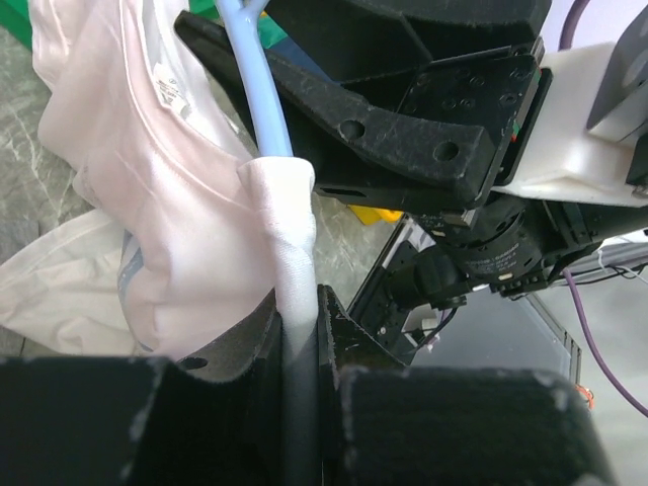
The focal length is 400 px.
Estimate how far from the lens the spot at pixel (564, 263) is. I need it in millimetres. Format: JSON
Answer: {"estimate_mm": 259}
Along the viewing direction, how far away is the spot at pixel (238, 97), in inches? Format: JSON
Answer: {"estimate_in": 6.3}
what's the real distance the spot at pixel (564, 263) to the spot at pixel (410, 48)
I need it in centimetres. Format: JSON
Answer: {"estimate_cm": 18.5}
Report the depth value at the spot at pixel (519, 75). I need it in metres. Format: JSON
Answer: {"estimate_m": 0.135}
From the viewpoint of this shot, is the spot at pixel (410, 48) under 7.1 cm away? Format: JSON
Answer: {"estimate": false}
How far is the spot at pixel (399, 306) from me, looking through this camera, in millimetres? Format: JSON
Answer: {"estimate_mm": 607}
